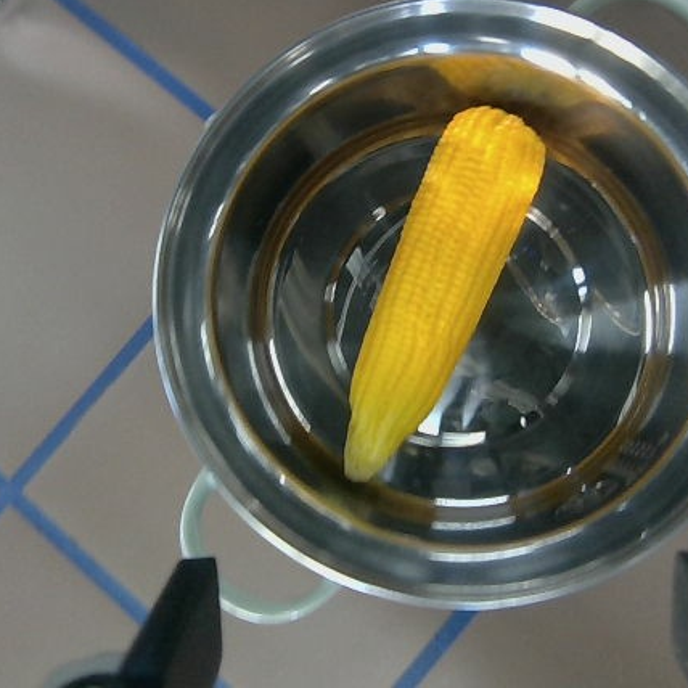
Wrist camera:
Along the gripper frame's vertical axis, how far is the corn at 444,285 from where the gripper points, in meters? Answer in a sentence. In the end effector's frame, the vertical correction needed to align with the corn at 444,285 is 0.049 meters up.
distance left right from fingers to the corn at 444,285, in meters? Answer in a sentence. The side offset from the fingertips to the corn at 444,285 works out to 0.014 meters to the right.
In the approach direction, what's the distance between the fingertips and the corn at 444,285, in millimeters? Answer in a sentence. The approach-axis offset between the TCP and the corn at 444,285 is 166 millimeters.
